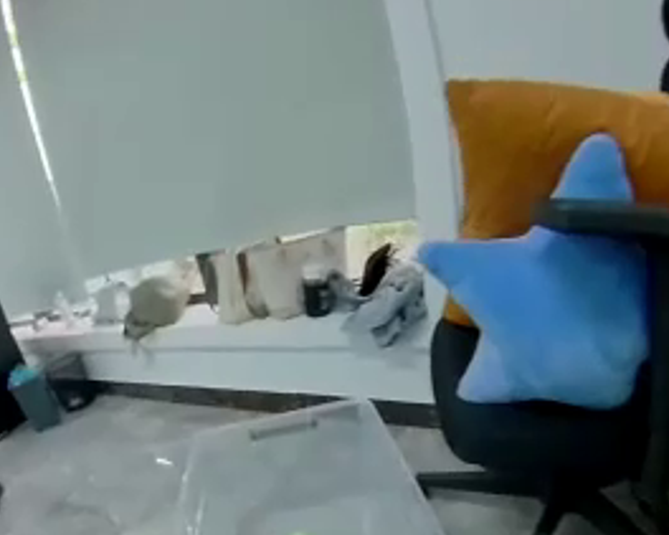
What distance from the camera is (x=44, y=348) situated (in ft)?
6.011

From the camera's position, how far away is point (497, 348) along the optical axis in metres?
0.451

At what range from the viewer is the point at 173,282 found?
1.562 metres

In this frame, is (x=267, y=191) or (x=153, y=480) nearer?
(x=153, y=480)

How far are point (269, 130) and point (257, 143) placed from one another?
6.4 centimetres

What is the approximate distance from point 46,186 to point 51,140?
0.248 m

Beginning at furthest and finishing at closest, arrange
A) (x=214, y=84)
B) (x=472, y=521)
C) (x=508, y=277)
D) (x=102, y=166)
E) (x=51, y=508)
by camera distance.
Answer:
(x=102, y=166) → (x=214, y=84) → (x=51, y=508) → (x=472, y=521) → (x=508, y=277)

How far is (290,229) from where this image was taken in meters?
1.398

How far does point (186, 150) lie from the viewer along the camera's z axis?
1.439 m

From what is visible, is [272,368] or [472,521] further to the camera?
[272,368]

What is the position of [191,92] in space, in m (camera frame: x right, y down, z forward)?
(-0.489, -0.660, 1.371)

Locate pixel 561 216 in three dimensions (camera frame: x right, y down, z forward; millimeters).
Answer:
(188, -50, 321)

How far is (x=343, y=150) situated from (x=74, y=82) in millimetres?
1259

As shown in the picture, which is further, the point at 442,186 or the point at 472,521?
the point at 442,186

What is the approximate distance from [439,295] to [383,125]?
0.550 m

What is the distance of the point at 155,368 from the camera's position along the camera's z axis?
1522 millimetres

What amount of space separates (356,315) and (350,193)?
415 mm

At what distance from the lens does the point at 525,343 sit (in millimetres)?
417

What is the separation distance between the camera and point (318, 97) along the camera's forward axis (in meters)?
1.260

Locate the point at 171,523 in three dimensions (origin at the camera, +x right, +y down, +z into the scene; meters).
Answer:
(-0.436, 0.678, 0.819)

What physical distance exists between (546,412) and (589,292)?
0.171m

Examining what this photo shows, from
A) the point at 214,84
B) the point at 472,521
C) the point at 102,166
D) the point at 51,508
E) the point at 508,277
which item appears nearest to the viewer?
the point at 508,277

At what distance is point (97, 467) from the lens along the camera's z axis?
1103 mm
